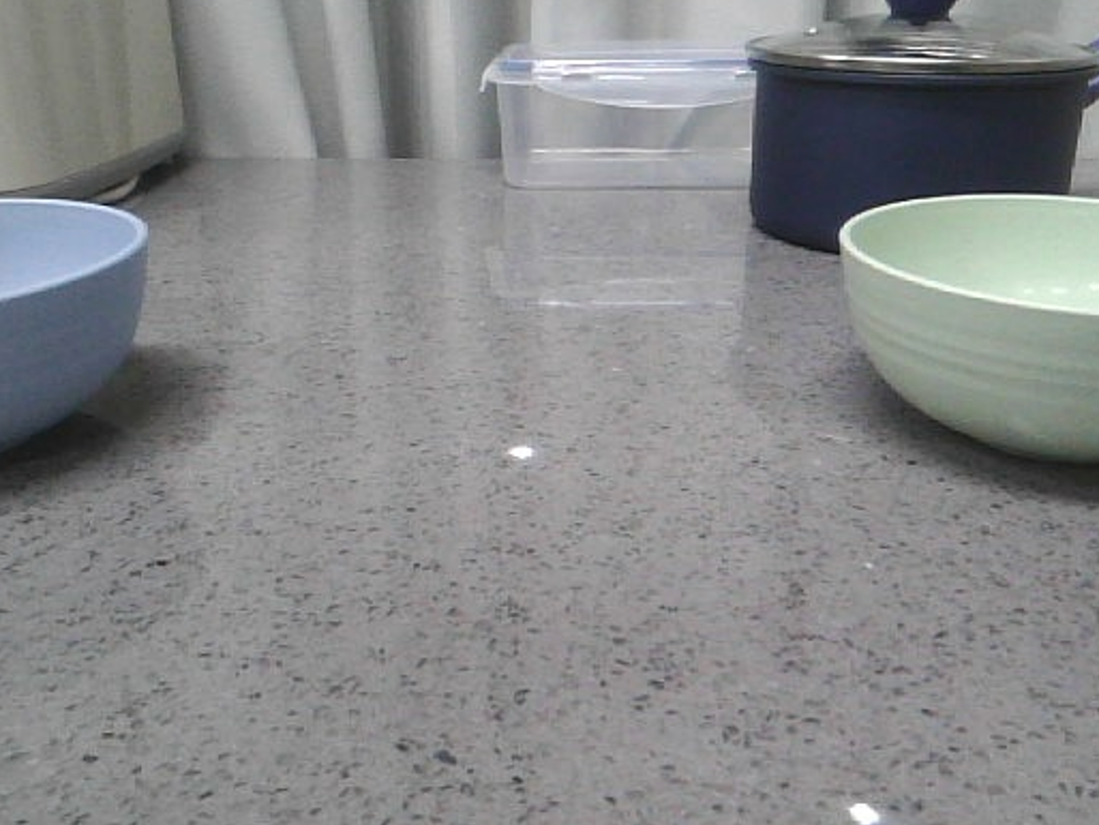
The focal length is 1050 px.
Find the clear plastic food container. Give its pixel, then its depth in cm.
(641, 116), 81.7 cm
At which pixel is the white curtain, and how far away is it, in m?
(305, 39), 0.789 m
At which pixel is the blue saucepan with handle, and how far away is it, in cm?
(890, 106), 47.3 cm
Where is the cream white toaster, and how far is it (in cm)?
(50, 50), 52.2 cm
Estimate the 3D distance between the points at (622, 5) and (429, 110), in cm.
16.0
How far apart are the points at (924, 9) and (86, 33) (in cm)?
42.8
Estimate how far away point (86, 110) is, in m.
0.556
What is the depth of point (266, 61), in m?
0.722
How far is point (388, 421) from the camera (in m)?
0.257
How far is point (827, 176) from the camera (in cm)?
49.7
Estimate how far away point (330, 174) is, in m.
0.822
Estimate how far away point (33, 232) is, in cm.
36.2
